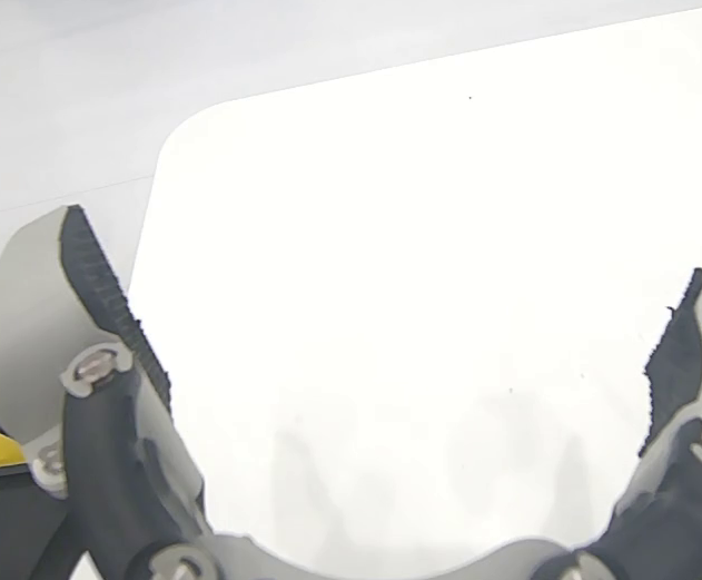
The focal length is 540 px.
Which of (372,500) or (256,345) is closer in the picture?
(372,500)

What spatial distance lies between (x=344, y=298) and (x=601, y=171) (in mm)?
173

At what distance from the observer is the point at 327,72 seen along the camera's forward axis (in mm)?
1482

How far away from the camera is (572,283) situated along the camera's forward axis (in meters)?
0.28

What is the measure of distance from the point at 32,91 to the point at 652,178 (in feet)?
6.79

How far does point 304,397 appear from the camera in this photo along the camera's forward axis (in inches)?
10.82

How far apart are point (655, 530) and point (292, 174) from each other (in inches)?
12.69

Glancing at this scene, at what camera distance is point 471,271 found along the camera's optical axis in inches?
11.49

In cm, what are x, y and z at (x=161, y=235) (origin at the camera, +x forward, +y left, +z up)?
(35.3, 12.4, 3.6)

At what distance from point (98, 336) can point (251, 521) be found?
18.0cm

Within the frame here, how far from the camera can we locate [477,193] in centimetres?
32.0

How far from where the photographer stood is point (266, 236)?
0.34 metres

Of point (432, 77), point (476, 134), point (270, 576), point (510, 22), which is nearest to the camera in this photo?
point (270, 576)

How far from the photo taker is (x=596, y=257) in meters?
0.28

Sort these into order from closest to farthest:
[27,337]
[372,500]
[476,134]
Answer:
[27,337] → [372,500] → [476,134]

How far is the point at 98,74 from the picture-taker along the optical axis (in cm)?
175.6

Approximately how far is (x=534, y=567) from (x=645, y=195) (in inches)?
11.26

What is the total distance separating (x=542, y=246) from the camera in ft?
0.95

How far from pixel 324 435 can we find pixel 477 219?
14.8 cm

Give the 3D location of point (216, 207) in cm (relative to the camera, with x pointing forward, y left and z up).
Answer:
(35.8, 9.0, 5.5)

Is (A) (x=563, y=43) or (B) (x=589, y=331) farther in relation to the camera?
(A) (x=563, y=43)

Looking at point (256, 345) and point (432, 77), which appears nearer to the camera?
point (256, 345)

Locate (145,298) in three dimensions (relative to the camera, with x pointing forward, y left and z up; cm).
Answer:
(32.7, 12.4, -0.5)
